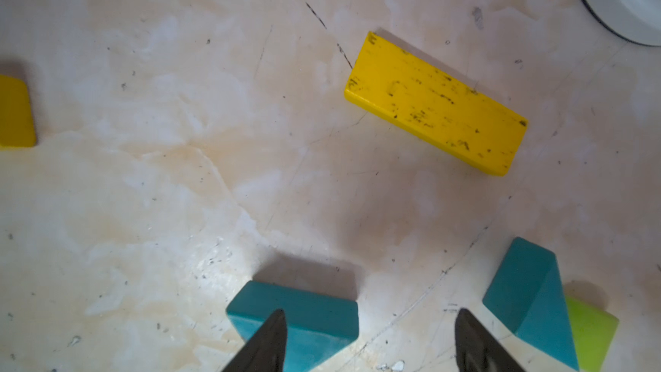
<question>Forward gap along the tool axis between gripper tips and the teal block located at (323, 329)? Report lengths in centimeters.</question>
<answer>1.6</answer>
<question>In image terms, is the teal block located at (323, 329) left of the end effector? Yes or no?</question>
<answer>yes</answer>
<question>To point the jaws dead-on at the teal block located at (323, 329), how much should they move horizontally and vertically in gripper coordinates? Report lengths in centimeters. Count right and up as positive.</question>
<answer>-2.0, -2.2</answer>
